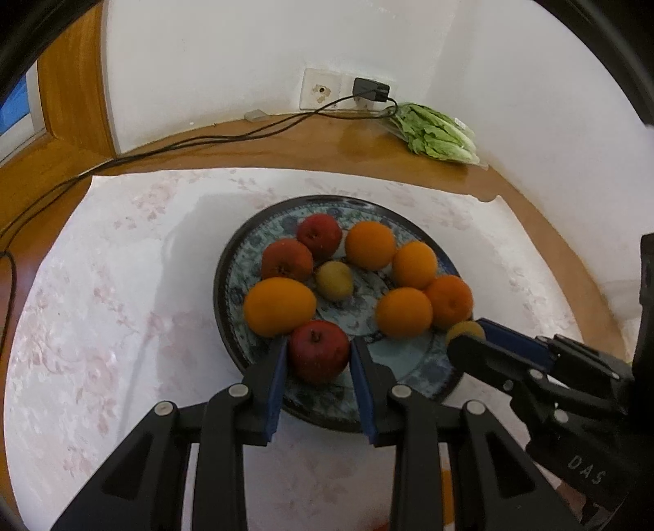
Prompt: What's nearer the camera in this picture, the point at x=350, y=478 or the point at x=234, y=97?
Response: Pretty sure it's the point at x=350, y=478.

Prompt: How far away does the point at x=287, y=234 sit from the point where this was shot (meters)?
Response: Looks like 0.183m.

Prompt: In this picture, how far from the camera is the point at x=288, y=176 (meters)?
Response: Its depth is about 0.255m.

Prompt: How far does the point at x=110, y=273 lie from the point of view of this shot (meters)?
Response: Close to 0.143m.

